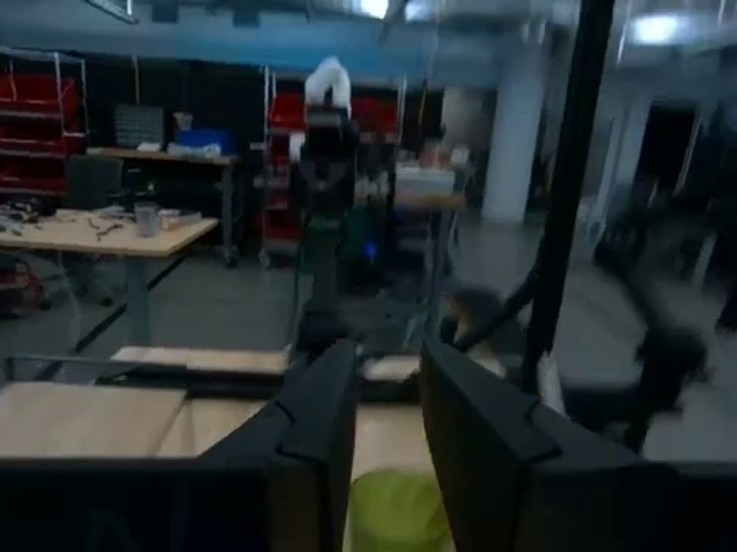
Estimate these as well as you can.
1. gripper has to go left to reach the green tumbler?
No.
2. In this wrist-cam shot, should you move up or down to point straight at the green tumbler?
Down.
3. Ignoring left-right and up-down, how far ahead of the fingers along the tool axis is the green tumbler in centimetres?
24.1 cm.
